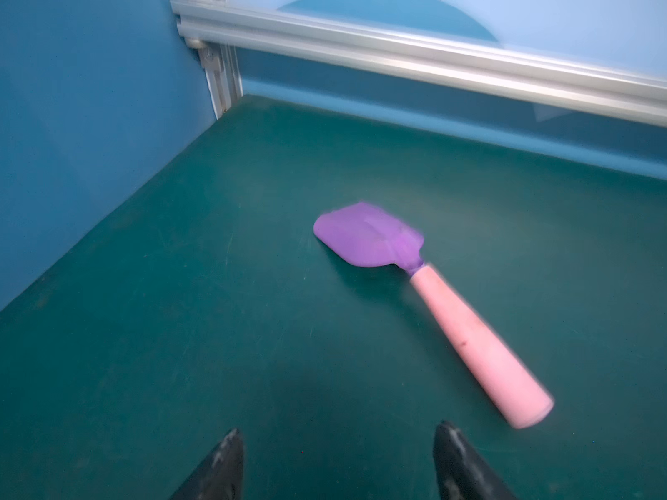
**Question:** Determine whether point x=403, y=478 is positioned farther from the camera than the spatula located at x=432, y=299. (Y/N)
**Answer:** N.

